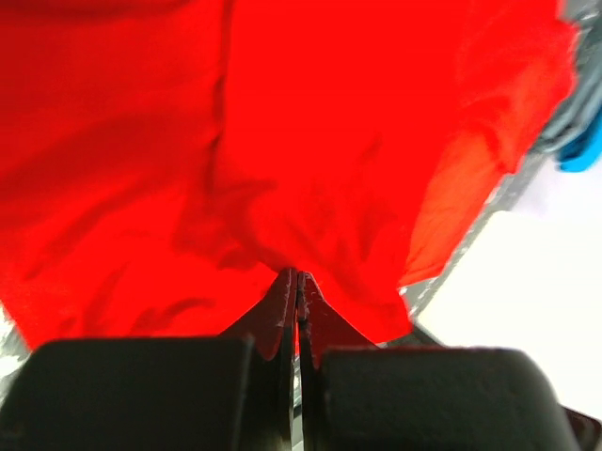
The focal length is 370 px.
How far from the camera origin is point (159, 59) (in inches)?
4.49

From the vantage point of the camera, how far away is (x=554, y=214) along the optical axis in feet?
2.62

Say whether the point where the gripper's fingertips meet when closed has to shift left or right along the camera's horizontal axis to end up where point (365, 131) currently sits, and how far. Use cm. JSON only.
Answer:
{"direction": "right", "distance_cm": 3.9}

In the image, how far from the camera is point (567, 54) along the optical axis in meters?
0.38

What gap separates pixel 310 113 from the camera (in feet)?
0.58

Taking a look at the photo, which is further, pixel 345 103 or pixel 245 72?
pixel 345 103

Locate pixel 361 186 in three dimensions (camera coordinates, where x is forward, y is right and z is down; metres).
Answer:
(0.239, 0.038, -0.028)

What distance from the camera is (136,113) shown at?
121 mm

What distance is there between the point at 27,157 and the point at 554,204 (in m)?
0.93

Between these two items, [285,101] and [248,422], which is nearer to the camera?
[248,422]

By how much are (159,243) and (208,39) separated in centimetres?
8.6

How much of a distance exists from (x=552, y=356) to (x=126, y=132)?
0.99 metres

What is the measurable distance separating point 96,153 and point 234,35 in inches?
2.46

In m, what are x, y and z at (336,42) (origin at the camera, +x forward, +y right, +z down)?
(0.162, 0.015, -0.083)

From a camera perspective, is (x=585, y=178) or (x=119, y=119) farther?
(x=585, y=178)

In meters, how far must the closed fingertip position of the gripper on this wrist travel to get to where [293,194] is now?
0.06

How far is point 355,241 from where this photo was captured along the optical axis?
25.2 centimetres

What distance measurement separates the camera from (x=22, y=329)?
138 mm

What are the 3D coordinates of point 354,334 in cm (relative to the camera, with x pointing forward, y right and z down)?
(8.4, 1.2, 2.4)

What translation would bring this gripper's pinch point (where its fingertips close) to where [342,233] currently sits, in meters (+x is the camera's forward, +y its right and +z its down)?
(0.087, 0.028, -0.016)

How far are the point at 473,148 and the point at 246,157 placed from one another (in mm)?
296

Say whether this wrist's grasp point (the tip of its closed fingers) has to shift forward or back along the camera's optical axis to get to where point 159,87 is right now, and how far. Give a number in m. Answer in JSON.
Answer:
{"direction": "back", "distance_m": 0.029}

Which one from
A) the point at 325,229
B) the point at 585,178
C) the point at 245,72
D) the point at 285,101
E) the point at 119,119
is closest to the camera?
the point at 119,119

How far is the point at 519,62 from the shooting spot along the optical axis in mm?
313

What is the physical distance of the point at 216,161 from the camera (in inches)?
6.11

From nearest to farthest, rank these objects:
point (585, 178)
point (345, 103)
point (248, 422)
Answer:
point (248, 422) < point (345, 103) < point (585, 178)

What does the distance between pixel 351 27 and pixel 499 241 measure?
839 mm
